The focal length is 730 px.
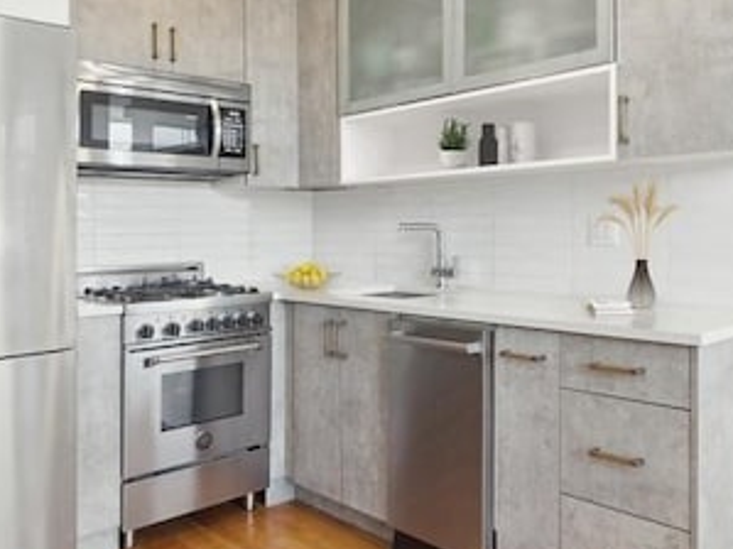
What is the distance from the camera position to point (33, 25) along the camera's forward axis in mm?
2635

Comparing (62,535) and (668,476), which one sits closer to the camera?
(668,476)

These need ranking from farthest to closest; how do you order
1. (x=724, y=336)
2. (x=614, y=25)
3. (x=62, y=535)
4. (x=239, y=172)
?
(x=239, y=172)
(x=62, y=535)
(x=614, y=25)
(x=724, y=336)

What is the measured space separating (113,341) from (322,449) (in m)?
1.00

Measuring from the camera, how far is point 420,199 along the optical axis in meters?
3.62

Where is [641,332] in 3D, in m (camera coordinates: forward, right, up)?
(2.01, 0.77, -0.16)

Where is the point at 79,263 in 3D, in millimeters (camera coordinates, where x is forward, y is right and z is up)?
(3399, -1280, 63)

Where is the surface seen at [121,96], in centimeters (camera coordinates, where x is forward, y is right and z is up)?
(312, -103, 76)

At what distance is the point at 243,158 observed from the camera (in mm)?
3555

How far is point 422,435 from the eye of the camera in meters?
2.75

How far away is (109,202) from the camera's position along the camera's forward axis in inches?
136

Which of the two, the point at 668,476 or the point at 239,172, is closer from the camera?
the point at 668,476

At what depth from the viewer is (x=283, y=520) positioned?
132 inches

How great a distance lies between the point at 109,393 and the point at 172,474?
0.45 meters

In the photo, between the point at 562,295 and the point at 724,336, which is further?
the point at 562,295

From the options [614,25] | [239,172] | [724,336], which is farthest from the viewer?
[239,172]

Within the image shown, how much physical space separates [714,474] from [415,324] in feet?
3.78

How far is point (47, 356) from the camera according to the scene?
2743 mm

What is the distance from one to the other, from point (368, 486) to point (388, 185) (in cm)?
143

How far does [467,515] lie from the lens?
8.51 ft

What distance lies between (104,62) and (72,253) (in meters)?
0.86

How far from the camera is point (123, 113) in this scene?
3.14 meters

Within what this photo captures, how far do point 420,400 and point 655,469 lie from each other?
0.94m
